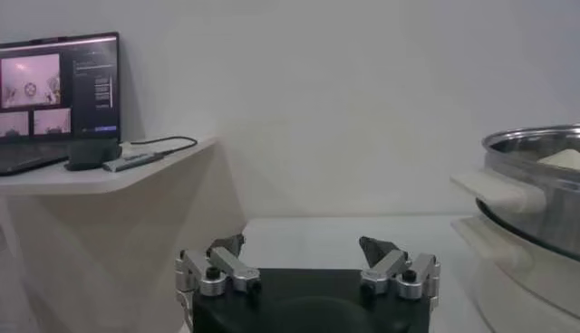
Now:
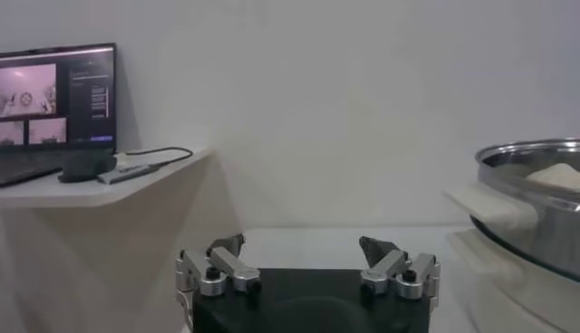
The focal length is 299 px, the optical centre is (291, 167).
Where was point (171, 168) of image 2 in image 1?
[176, 157]
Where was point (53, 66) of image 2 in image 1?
[56, 56]
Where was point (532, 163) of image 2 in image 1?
[539, 149]
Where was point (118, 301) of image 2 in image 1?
[124, 290]
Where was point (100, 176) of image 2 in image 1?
[105, 164]
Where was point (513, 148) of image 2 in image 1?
[520, 135]
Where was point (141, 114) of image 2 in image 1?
[145, 104]
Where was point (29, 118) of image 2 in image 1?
[34, 108]
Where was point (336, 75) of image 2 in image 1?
[341, 63]
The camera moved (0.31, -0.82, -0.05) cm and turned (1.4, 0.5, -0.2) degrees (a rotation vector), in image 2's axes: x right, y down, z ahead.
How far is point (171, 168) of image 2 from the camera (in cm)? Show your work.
Same point in image 1: (176, 157)
Lens distortion: small
With the camera's turn undone = (176, 157) rotated by (-1.4, -0.5, 0.2) degrees = (173, 164)
Disparity in y = 164 - 168 = -4 px, too small to triangulate
Estimated depth: about 50.2 cm
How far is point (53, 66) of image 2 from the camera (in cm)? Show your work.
Same point in image 1: (56, 56)
Lens distortion: small
With the camera's turn undone = (56, 56) rotated by (-1.4, -0.5, 0.2) degrees = (54, 63)
Disparity in y = 63 - 66 = -3 px, too small to triangulate
Estimated depth: about 71.6 cm
